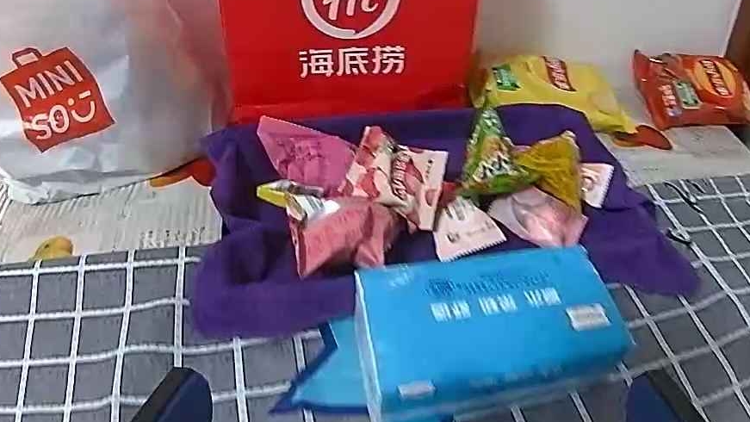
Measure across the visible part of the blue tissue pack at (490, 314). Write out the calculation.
Actual size ≈ 9.5 cm
Edges: (481, 255), (504, 406)
Size in pixels = sqrt((504 - 481)^2 + (406 - 255)^2) = 153 px
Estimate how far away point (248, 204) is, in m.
0.415
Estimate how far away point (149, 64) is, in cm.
38.8
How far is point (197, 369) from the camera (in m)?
0.321
